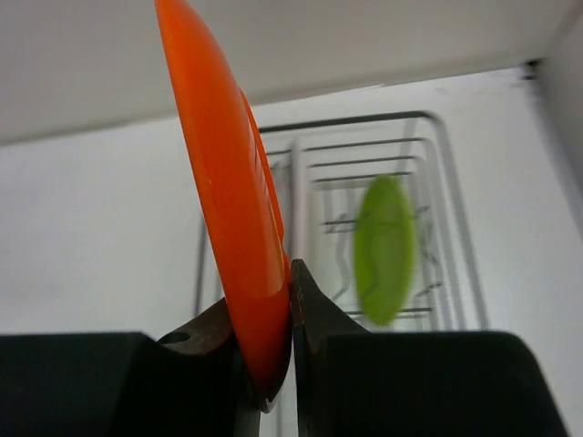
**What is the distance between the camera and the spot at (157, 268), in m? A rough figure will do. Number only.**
0.48

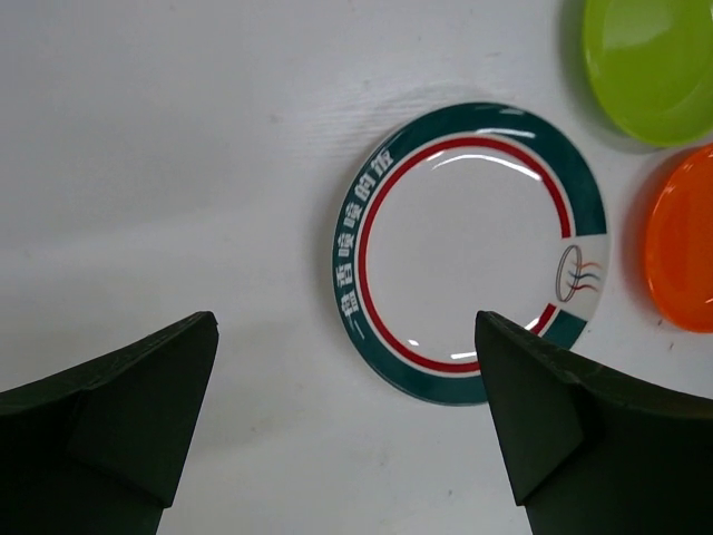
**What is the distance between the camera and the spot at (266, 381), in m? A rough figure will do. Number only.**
0.28

